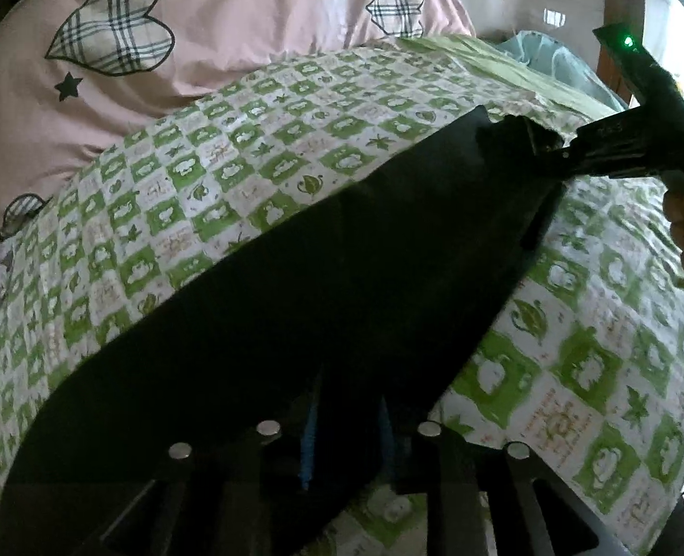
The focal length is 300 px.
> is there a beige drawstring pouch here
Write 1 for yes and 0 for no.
0
> does point x=407, y=118 sit closer to the lens than point x=509, y=123 does
Write 1 for yes and 0 for no.
0
> Which object, point x=487, y=93 or the bed near x=585, y=358, has more distance to the camera? Answer in a sentence.
Depth comparison of point x=487, y=93 and the bed near x=585, y=358: the farther is point x=487, y=93.
